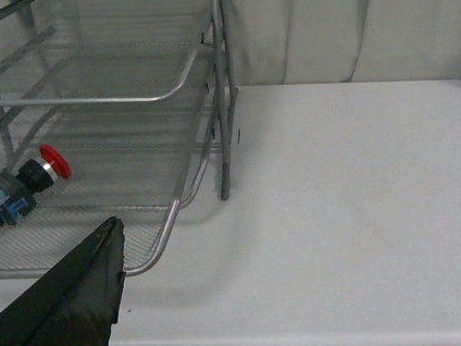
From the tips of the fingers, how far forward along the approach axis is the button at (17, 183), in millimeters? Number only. 197
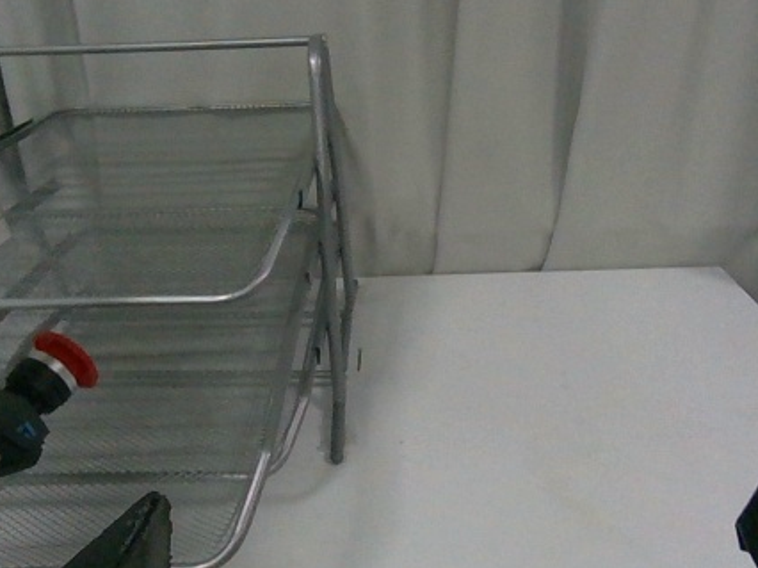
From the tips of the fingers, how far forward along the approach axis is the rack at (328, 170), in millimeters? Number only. 390
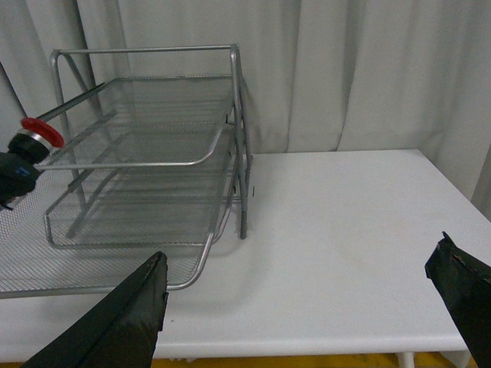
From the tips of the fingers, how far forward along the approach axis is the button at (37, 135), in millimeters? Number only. 208
